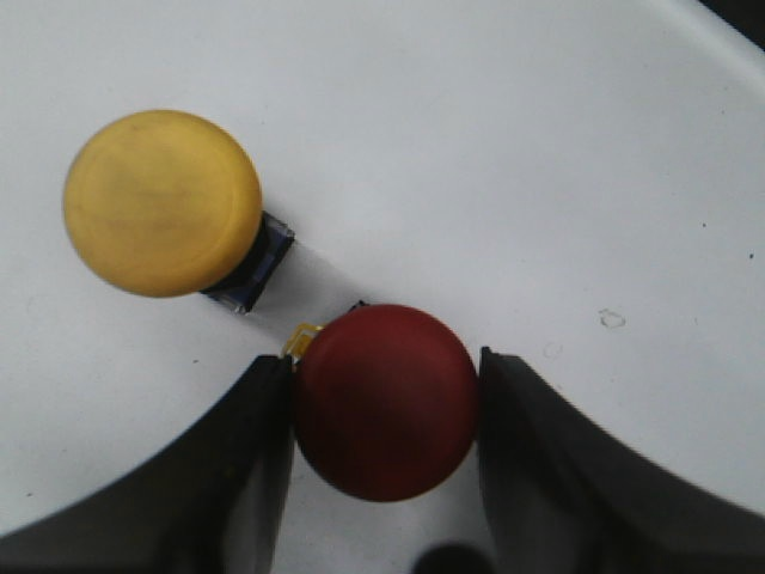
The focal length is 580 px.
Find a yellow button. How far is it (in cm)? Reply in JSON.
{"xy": [163, 203], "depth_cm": 11.6}
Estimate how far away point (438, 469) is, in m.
0.11
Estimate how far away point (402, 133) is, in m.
0.20
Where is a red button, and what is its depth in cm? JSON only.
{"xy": [386, 388], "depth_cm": 11.4}
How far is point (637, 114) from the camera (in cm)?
21.2
